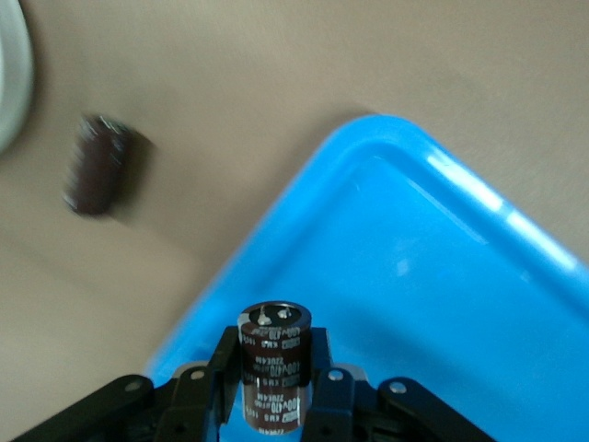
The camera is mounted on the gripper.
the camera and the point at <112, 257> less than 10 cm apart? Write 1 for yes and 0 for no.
0
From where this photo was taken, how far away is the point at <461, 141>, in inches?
About 8.5 in.
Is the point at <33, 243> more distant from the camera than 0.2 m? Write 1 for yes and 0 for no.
1
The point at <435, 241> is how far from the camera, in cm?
The depth is 22.9 cm.
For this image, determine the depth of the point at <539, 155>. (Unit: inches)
Maybe 8.4 in.
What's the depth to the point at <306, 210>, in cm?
Close to 21.3 cm.
